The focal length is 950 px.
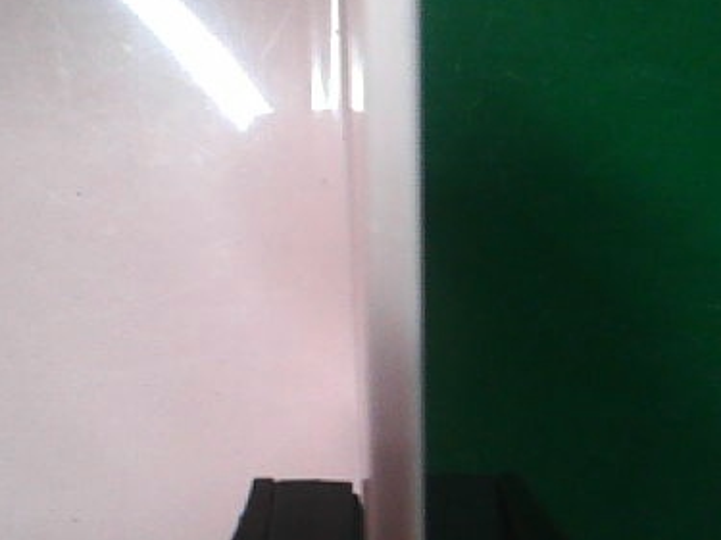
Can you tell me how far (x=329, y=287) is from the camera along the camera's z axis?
197 mm

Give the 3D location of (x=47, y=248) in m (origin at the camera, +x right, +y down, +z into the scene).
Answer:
(-0.059, -0.004, 0.180)

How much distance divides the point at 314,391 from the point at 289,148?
5.3 centimetres

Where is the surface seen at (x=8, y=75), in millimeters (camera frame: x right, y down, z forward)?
(-63, -35, 175)

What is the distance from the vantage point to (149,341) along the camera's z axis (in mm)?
187

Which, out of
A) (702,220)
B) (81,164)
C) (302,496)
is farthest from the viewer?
(702,220)

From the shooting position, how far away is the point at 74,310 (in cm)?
18.3

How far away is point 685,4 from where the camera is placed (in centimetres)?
28.2

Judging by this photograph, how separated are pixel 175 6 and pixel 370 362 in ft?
0.267

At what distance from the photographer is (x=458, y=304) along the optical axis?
277 mm

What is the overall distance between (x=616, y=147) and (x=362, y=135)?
0.124m

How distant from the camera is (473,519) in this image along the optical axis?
9.9 cm

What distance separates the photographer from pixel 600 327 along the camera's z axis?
10.79 inches

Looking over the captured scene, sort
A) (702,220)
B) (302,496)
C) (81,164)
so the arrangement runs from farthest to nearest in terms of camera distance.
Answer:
(702,220), (81,164), (302,496)

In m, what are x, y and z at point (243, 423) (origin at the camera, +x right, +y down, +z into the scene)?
(-0.024, 0.032, 0.197)

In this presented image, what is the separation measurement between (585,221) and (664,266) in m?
0.026

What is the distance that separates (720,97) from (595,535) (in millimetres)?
132

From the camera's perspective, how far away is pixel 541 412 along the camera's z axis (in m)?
0.273

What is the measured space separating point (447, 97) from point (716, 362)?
0.361 feet

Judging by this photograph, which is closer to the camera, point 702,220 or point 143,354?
point 143,354

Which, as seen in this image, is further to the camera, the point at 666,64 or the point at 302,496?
the point at 666,64

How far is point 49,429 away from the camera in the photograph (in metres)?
0.186

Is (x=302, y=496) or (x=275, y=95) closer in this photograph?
(x=302, y=496)
